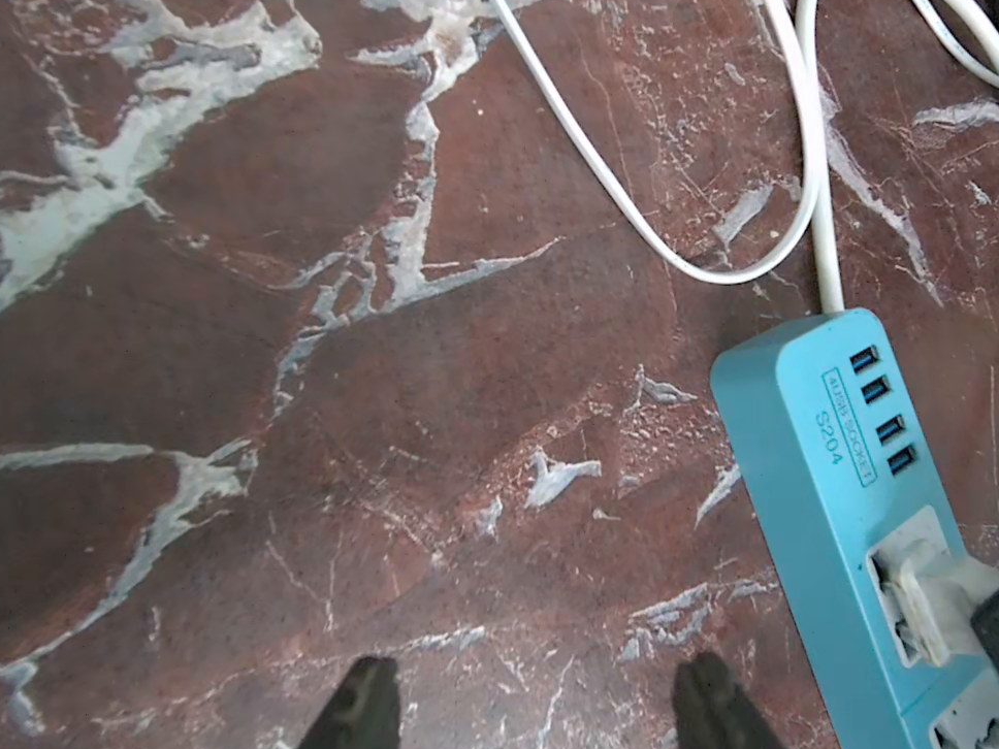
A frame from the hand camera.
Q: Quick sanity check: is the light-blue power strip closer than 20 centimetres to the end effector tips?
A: Yes.
